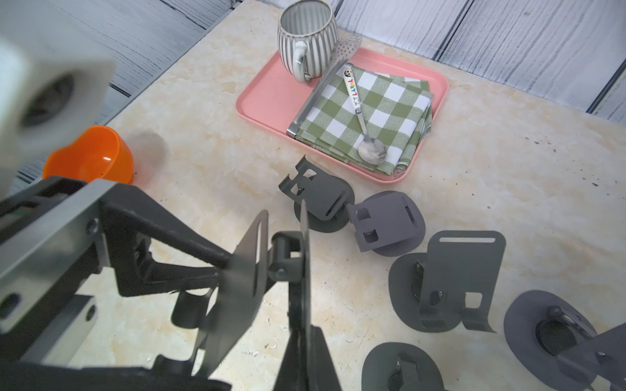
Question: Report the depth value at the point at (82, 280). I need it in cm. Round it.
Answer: 10

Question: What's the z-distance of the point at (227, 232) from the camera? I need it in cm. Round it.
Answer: 31

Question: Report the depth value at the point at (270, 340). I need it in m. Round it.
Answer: 0.25

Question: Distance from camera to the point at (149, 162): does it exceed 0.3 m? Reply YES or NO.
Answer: YES

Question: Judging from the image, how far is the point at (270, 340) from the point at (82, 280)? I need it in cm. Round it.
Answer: 20

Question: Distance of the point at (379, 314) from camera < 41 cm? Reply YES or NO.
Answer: YES

